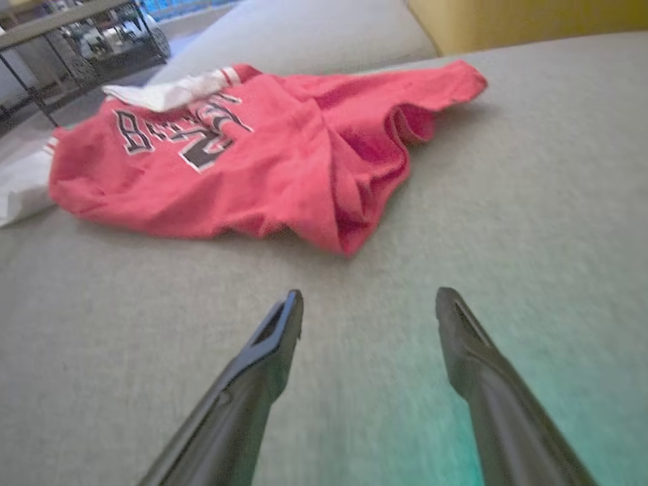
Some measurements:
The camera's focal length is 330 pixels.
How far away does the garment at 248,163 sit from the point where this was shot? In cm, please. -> Somewhere near 20 cm.
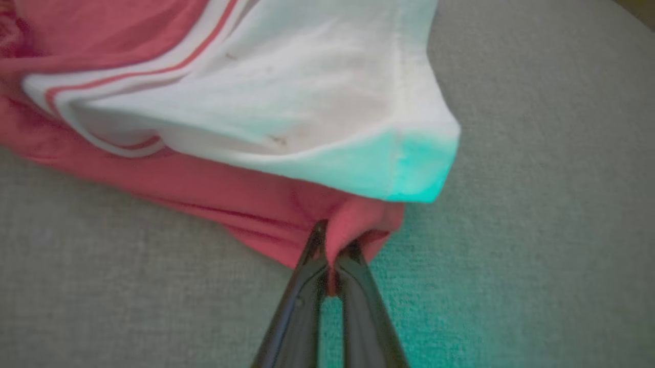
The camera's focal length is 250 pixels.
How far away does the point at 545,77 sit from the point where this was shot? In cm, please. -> Somewhere near 17 cm.
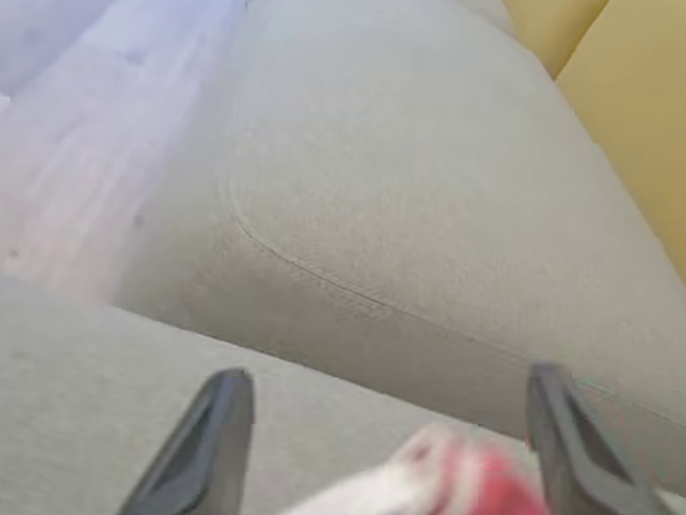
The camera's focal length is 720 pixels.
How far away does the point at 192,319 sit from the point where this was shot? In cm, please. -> Somewhere near 50 cm.
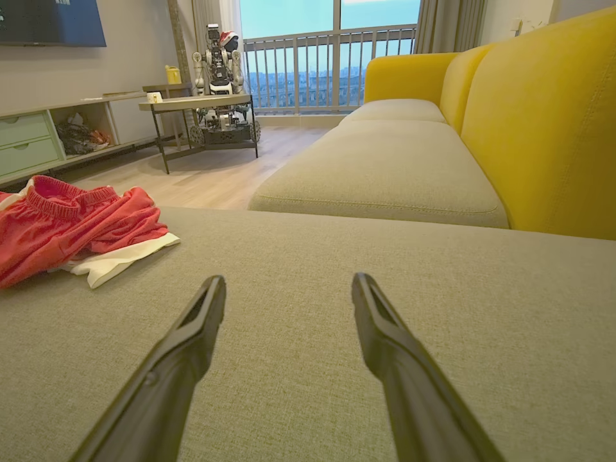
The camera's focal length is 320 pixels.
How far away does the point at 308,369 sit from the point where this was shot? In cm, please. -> Somewhere near 23 cm.
